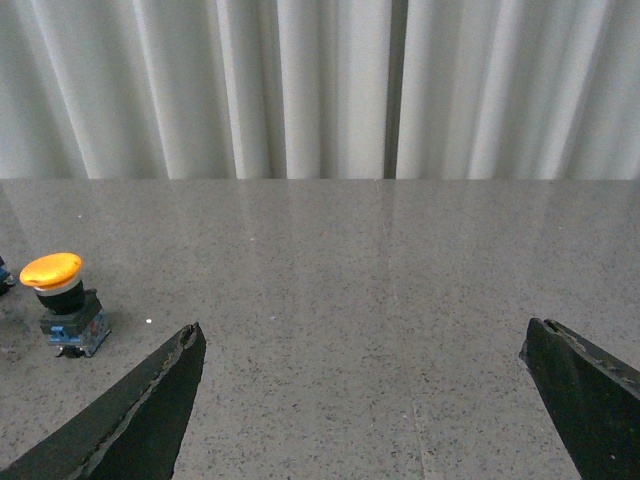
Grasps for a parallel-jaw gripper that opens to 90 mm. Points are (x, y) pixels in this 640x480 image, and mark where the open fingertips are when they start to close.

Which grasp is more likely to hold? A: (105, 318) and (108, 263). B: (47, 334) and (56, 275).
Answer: B

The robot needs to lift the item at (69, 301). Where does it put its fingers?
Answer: [[17, 299], [110, 301]]

